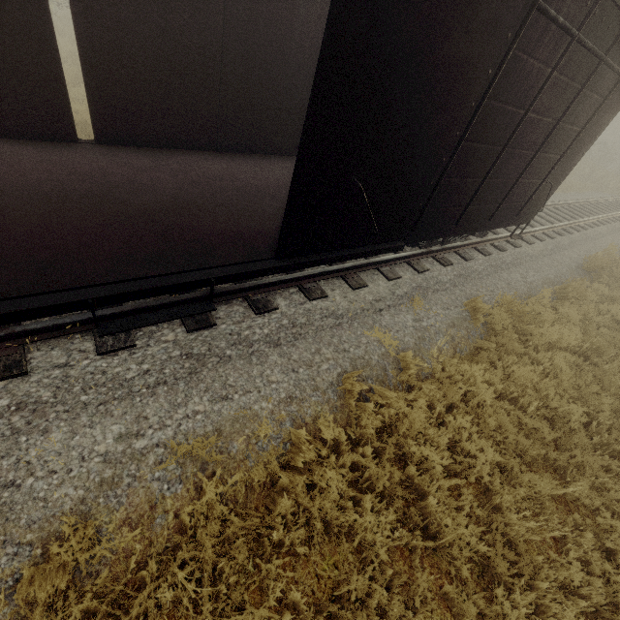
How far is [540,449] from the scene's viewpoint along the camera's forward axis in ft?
16.0

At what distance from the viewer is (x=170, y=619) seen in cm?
277

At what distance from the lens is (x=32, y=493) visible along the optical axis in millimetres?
2740

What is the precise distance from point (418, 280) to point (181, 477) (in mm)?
5788

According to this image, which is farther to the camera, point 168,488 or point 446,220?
point 446,220

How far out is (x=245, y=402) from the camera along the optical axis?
3.89 metres

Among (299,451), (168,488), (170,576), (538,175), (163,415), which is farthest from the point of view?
(538,175)

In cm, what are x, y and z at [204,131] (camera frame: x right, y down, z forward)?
(-187, -318, 552)

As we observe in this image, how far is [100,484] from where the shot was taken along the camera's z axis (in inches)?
116

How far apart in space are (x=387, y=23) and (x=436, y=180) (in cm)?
237

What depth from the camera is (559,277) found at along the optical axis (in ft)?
31.9

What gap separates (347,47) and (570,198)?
75.4 feet

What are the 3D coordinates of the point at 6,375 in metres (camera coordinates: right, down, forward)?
(-3.12, 0.67, 3.19)

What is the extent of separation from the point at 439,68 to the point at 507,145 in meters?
2.50

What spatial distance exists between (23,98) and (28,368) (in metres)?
3.55

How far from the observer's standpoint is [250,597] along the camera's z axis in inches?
118

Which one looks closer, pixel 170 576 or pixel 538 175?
pixel 170 576

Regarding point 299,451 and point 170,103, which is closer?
point 299,451

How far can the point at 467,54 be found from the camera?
3.27 metres

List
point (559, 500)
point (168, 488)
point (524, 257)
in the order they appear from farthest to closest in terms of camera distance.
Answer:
point (524, 257) → point (559, 500) → point (168, 488)

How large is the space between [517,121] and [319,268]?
379 cm

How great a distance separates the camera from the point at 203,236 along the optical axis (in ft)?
12.3

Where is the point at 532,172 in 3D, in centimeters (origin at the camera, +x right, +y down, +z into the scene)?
(447, -276, 623)
